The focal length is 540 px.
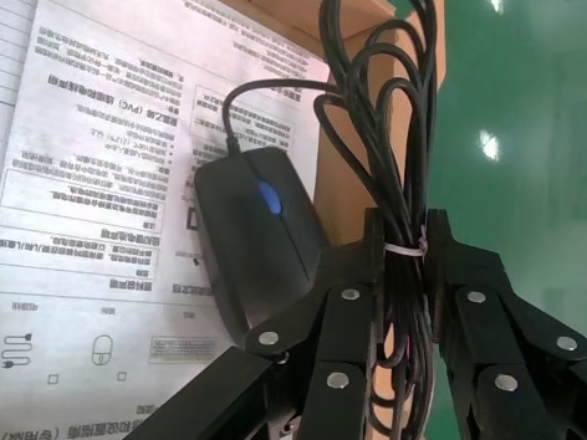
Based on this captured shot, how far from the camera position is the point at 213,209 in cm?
21.5

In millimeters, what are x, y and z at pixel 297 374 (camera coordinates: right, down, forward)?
(1, 29, 102)

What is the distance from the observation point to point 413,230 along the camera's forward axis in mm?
141

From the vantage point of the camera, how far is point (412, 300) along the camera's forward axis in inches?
5.57

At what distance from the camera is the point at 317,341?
0.346ft

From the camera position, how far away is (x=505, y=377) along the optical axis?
0.084 m

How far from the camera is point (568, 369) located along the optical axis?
0.086 m

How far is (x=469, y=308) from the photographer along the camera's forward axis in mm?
103

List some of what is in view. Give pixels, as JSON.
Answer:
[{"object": "printed sheet", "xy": [80, 236]}]

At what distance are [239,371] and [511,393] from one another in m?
0.045

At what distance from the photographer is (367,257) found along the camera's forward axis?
0.126m

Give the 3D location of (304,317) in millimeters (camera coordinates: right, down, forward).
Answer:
(2, 19, 108)
